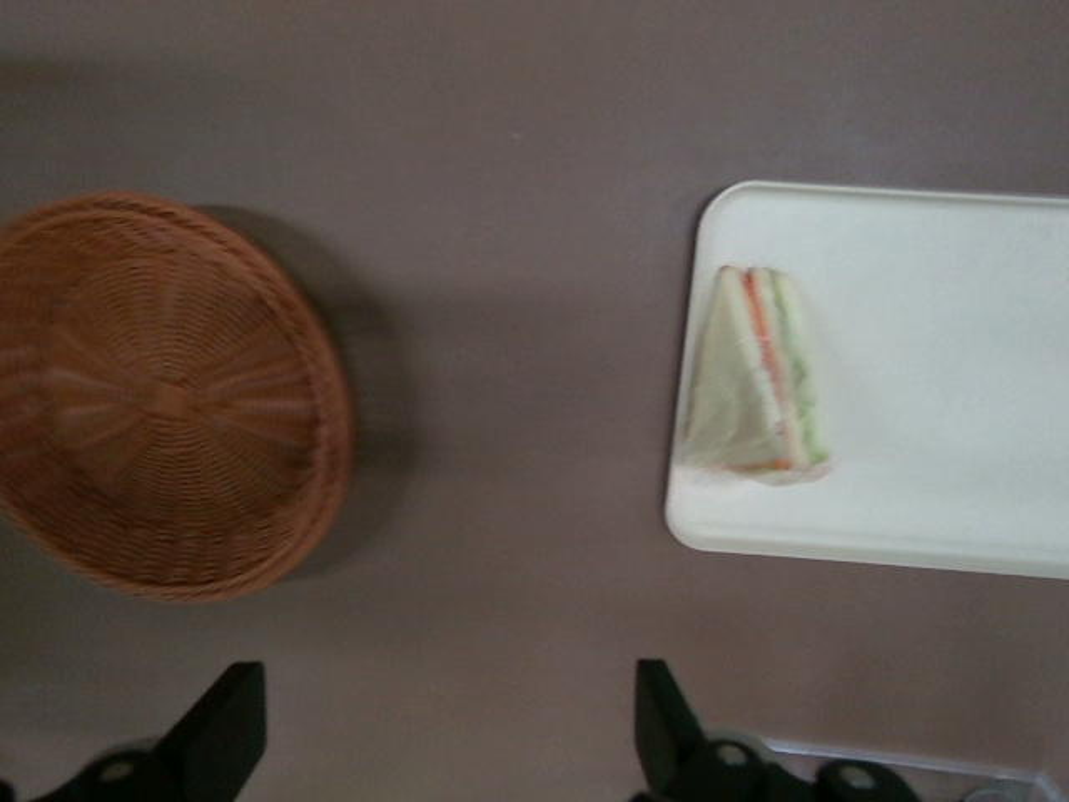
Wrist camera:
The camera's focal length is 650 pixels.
depth at the basket - 19 in
length estimate for the sandwich - 6 in
breadth of the sandwich - 3 in
the tray located at [936, 503] to the sandwich located at [755, 378] dist - 8 in
